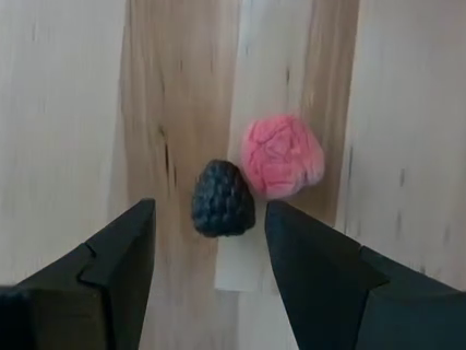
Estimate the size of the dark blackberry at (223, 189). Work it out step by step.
Real size ≈ 2.5 cm
Endpoints: (223, 161), (223, 234)
Size in pixels = 234 − 161 = 73 px
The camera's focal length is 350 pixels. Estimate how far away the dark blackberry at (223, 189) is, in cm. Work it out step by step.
Depth = focal length × real size / size in pixels = 350 × 2.5 / 73 = 12.0 cm
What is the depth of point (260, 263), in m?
0.137
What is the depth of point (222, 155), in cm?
13.5
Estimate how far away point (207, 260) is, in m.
0.137
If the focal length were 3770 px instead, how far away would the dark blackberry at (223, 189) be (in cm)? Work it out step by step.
Depth = focal length × real size / size in pixels = 3770 × 2.5 / 73 = 129.1 cm
